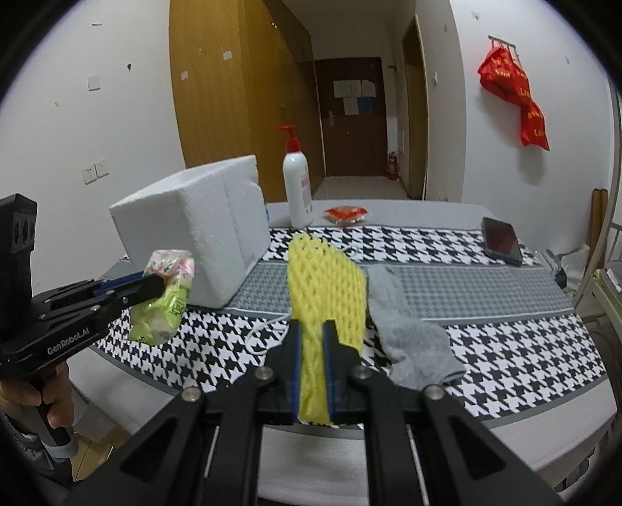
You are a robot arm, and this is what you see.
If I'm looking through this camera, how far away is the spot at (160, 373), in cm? About 21 centimeters.
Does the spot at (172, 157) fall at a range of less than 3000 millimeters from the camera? Yes.
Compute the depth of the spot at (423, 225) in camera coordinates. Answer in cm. About 43 centimeters.
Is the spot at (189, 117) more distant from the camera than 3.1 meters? No.
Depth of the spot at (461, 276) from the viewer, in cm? About 29 centimeters.
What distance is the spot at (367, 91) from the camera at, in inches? About 114 inches.
